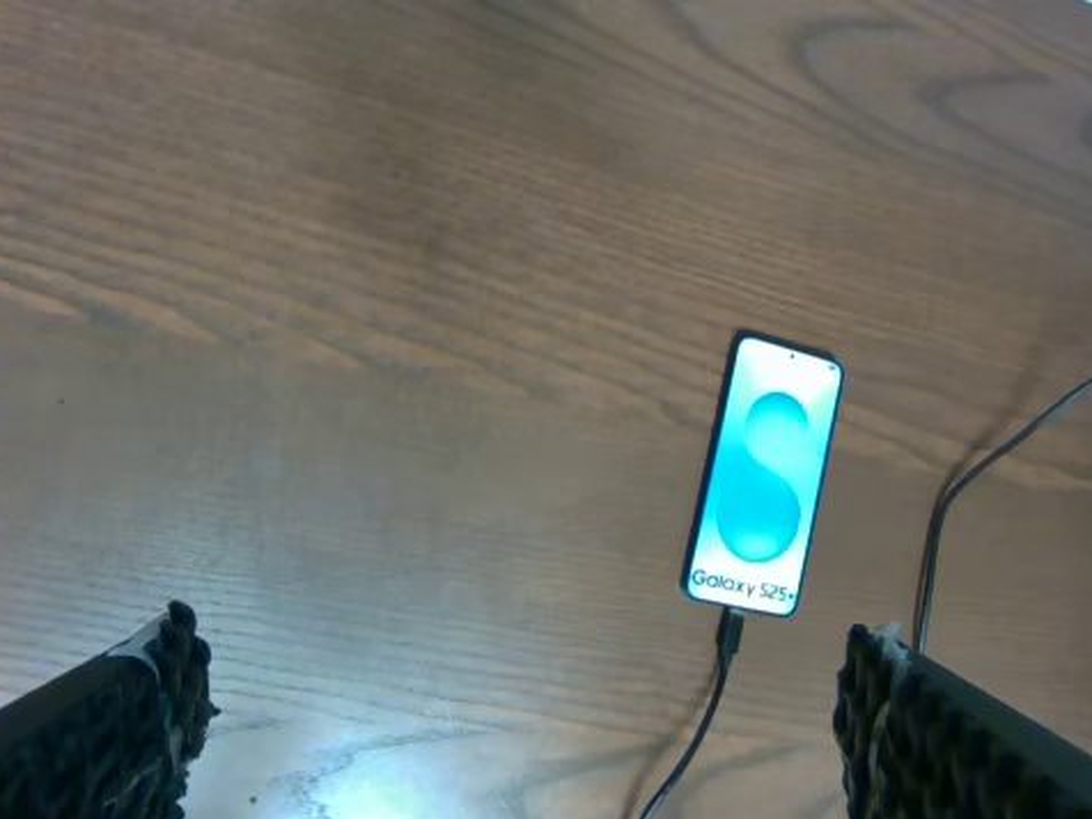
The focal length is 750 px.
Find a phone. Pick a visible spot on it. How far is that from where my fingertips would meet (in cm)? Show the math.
Where the fingertips would meet: pixel (522, 678), depth: about 9.5 cm
Phone: pixel (749, 542), depth: about 43.8 cm
Forward = object depth - fingertip depth = 43.8 - 9.5 = 34.3 cm
Right of the fingertips: about 13.0 cm
Down from the fingertips: about 4.2 cm
Straight-line distance = sqrt(forward^2 + right^2 + down^2) = sqrt(34.3^2 + 13.0^2 + 4.2^2) = 36.9 cm
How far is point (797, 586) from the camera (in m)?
0.445
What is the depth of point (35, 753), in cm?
6.6
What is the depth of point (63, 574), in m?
0.348
